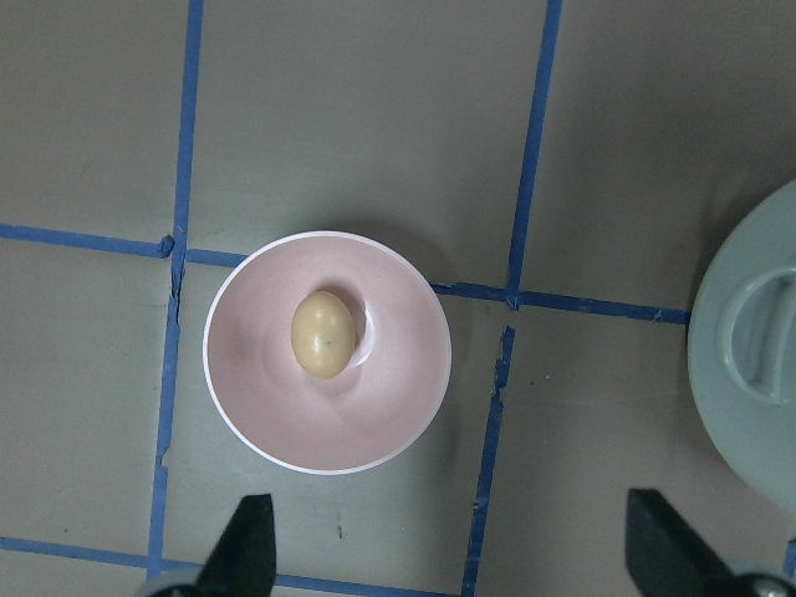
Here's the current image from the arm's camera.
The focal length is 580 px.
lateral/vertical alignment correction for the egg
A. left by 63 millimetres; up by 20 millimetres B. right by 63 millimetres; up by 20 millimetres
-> A. left by 63 millimetres; up by 20 millimetres
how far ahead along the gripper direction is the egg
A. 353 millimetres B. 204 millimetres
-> B. 204 millimetres
